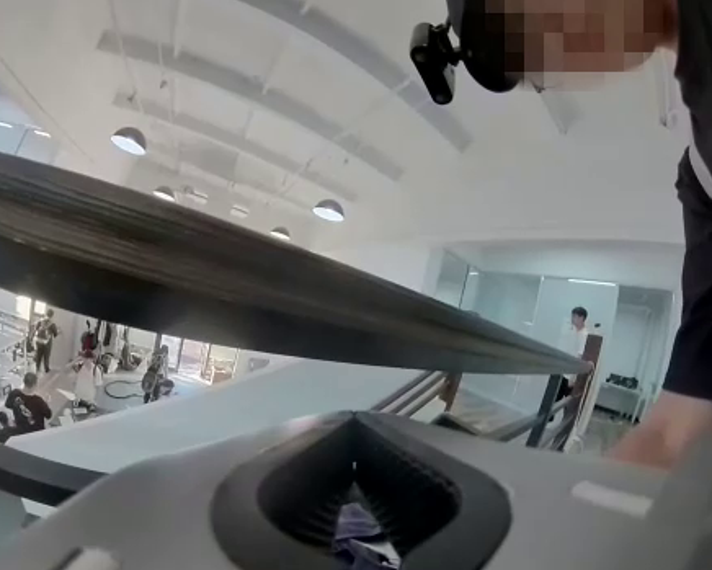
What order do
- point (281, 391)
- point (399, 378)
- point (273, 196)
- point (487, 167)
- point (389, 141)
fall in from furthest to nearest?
1. point (273, 196)
2. point (389, 141)
3. point (487, 167)
4. point (399, 378)
5. point (281, 391)

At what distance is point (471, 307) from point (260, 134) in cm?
518.8

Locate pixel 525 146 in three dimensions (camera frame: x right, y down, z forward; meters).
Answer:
(2.041, -1.708, 2.441)

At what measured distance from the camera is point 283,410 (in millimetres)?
1704

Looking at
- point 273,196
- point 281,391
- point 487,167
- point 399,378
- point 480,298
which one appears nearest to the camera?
point 281,391

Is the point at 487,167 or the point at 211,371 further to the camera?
the point at 211,371

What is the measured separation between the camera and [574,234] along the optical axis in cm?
186.1

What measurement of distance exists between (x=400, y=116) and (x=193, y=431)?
4.141 m

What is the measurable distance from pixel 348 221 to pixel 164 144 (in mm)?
4626

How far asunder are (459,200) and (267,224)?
524.1cm

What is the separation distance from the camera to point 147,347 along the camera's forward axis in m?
5.692

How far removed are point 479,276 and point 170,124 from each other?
21.840ft

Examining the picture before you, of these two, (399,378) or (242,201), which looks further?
(242,201)

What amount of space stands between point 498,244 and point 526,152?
1185 mm

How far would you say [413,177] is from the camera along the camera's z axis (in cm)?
407.4

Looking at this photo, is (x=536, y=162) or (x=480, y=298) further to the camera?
(x=480, y=298)

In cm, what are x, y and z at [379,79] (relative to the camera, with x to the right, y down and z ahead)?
(26.8, -235.6, 235.8)

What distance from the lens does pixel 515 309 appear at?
13.268ft

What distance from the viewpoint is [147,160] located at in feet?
15.753

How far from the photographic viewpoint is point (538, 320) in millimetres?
3601

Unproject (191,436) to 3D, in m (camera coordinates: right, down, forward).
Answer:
(-1.146, 1.048, 1.351)

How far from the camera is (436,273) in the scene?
3.784 metres

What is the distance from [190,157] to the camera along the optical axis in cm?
469.3
